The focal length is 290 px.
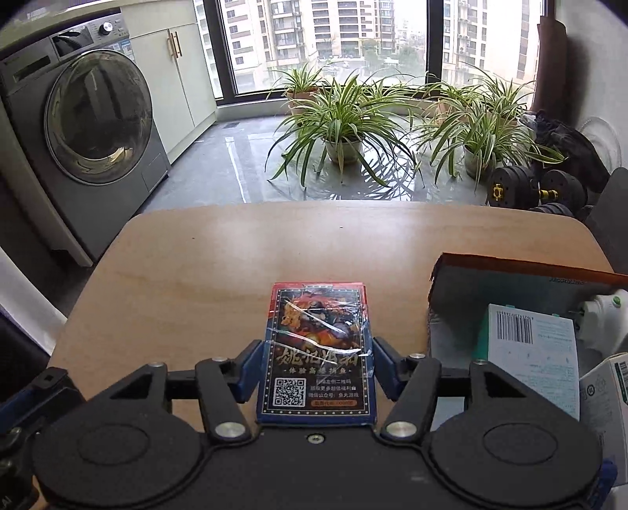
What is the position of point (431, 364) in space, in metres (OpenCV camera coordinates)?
(0.038, 0.029, 0.088)

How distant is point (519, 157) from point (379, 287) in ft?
3.12

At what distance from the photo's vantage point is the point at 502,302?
169mm

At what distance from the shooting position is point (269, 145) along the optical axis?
124.6 centimetres

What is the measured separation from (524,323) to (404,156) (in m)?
0.96

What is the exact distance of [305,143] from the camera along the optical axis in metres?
0.95

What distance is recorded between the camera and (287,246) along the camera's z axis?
0.25m

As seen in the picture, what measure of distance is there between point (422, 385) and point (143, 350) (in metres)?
0.21

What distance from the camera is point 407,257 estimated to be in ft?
0.76

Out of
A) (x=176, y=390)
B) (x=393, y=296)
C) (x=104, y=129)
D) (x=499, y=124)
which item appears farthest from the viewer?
(x=499, y=124)

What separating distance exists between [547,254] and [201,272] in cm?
32.6

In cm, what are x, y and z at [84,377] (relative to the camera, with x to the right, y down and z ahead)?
(-19.7, 8.8, 18.1)

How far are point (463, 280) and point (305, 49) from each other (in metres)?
1.66

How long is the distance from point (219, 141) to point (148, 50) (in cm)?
63.9

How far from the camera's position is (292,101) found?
113.0 centimetres

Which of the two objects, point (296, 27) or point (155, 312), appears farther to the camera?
point (296, 27)

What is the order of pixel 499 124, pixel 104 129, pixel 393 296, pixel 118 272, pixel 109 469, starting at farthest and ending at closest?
pixel 499 124
pixel 104 129
pixel 118 272
pixel 393 296
pixel 109 469

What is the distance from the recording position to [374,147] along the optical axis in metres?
0.94

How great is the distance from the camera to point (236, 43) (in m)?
1.26

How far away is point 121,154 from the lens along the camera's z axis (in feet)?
2.60

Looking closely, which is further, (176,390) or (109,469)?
(176,390)

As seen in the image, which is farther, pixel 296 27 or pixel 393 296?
pixel 296 27

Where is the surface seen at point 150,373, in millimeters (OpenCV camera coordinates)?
(-51, 31, 77)
